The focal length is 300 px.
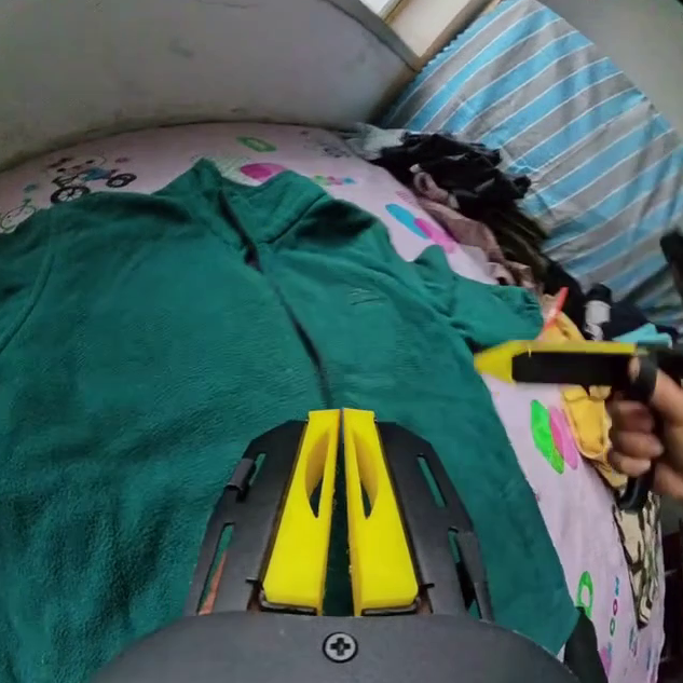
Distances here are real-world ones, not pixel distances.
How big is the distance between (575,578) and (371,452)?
536mm

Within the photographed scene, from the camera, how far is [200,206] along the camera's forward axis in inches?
12.50

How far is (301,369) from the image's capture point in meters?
0.26

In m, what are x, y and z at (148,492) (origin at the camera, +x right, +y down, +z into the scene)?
(-0.117, 0.084, 0.144)

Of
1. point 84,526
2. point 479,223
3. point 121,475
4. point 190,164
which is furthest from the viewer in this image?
point 479,223

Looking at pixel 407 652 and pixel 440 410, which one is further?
pixel 440 410

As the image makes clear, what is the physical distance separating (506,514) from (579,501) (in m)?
0.33

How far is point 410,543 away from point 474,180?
2.958 ft

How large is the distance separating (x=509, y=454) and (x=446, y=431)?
108mm

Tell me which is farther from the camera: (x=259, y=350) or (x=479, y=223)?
(x=479, y=223)

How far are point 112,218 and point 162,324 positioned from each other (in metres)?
0.15

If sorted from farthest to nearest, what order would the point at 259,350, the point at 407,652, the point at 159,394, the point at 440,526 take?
1. the point at 259,350
2. the point at 159,394
3. the point at 440,526
4. the point at 407,652

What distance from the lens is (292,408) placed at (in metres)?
0.23

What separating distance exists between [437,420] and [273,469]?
9.71 inches

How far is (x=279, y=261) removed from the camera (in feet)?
1.09

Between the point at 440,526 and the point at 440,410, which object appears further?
the point at 440,410

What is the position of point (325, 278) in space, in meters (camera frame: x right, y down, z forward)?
(-0.018, -0.072, 0.352)

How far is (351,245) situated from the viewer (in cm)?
41.2

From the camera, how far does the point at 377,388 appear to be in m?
0.29

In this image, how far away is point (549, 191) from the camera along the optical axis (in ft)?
3.08

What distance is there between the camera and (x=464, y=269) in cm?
71.4

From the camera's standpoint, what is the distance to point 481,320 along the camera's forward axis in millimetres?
515

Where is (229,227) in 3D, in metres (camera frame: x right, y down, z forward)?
(-0.123, -0.134, 0.328)
